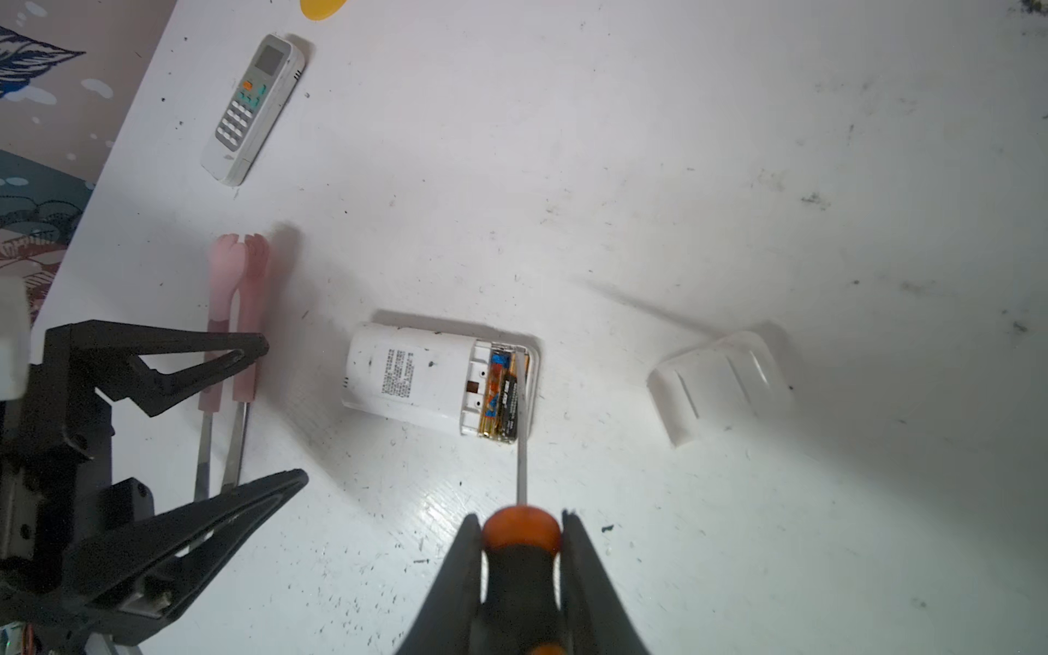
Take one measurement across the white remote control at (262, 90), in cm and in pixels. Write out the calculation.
True span ≈ 13.3 cm
Opposite edges: (215, 178), (289, 42)
Span in pixels = √((289 − 215)² + (178 − 42)²) = 155 px
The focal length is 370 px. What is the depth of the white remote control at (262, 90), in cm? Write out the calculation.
Distance from the camera = focal length × true span ÷ span in pixels = 370 × 13.3 ÷ 155 = 31.7 cm
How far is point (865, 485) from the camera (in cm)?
15.1
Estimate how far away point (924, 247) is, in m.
0.157
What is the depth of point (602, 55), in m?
0.228
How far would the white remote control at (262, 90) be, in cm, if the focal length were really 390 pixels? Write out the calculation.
Distance from the camera = focal length × true span ÷ span in pixels = 390 × 13.3 ÷ 155 = 33.5 cm
